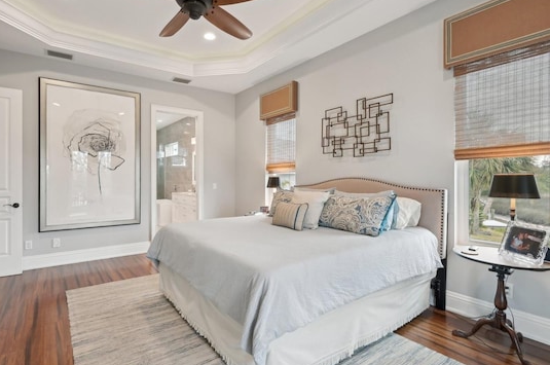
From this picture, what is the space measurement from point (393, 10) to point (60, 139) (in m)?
4.43

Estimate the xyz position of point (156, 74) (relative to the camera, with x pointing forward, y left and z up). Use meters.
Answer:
(4.45, 1.90, 1.73)

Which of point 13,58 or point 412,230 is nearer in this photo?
point 412,230

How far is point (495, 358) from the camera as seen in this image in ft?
6.84

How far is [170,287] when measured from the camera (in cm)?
271

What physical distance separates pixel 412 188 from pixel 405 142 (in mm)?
492

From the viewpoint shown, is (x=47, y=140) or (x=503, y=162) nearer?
(x=503, y=162)

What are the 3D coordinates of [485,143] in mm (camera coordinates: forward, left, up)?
(2576, -1768, 332)

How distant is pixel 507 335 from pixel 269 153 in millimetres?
3560

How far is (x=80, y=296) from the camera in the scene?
2.85 metres

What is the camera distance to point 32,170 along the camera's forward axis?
365 cm

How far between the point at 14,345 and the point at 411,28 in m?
4.42

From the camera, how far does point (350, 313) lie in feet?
6.53

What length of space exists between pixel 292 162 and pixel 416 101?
6.33 ft

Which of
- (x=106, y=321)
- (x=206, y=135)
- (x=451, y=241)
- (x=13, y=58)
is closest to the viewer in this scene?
(x=106, y=321)

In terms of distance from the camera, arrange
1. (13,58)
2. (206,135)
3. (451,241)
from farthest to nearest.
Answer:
(206,135) > (13,58) > (451,241)

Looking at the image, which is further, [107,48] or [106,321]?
[107,48]

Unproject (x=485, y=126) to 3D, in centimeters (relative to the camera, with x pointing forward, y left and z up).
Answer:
(258, -177, 47)

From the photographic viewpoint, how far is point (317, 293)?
5.72 ft

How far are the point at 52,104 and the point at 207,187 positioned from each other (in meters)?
2.65

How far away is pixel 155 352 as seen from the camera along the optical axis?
1.98m

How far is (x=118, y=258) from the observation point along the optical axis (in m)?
4.25

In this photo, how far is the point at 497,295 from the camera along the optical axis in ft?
7.45
